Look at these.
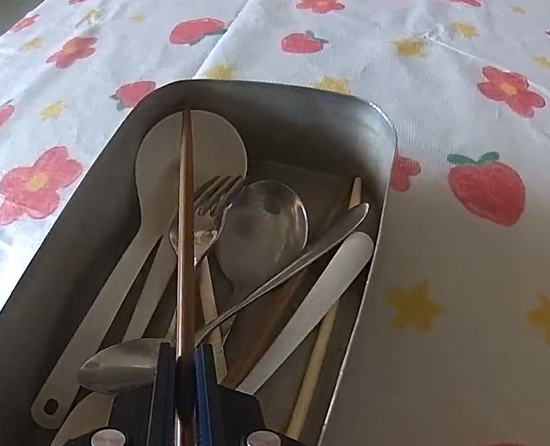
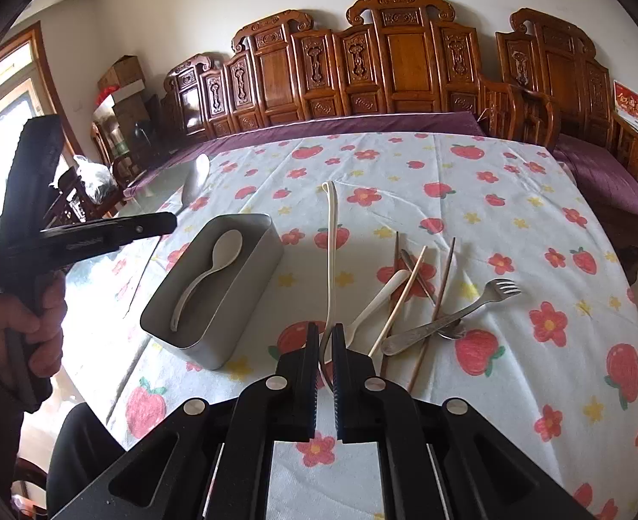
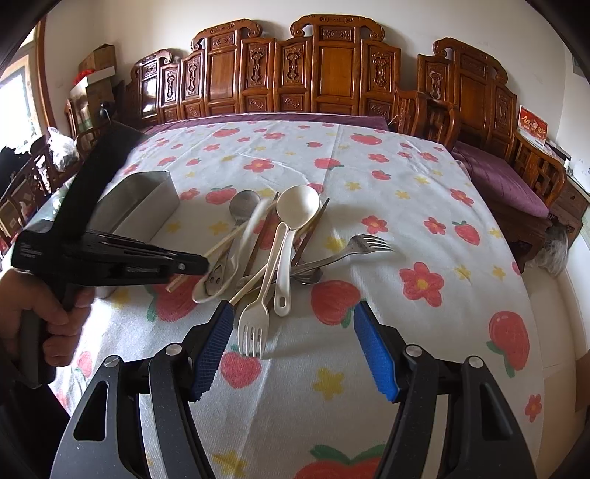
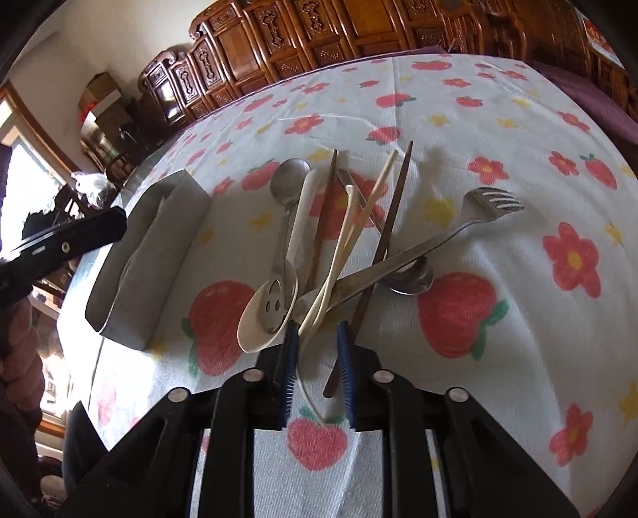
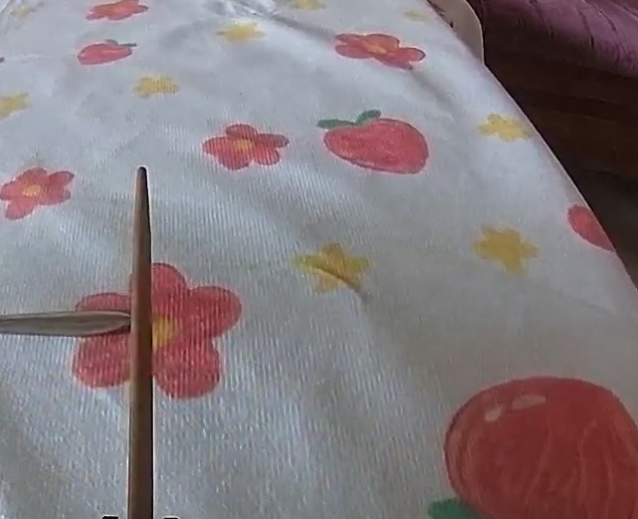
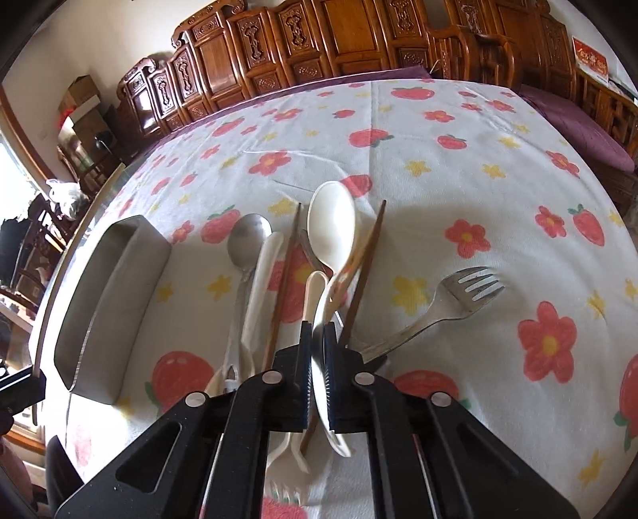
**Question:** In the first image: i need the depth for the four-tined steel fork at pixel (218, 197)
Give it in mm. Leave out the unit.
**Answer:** 203

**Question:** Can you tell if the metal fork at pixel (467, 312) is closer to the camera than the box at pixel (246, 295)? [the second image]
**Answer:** yes

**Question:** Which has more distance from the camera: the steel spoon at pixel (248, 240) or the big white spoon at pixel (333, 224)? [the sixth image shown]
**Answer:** steel spoon

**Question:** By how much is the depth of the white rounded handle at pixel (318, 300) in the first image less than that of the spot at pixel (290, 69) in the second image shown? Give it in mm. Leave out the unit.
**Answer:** 965

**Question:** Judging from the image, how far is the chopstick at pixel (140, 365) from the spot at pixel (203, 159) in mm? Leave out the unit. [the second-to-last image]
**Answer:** 138

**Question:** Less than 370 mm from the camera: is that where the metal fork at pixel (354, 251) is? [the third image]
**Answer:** yes

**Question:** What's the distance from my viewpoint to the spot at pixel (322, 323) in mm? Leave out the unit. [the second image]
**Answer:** 276

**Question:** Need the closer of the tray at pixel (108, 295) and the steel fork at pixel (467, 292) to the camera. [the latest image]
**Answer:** steel fork

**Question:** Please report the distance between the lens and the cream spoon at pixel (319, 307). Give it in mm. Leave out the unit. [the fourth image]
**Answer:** 134

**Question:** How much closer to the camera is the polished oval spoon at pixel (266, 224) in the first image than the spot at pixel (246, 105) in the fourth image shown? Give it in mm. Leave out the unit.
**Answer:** 305

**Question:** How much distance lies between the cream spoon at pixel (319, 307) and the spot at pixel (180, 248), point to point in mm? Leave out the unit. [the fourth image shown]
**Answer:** 183

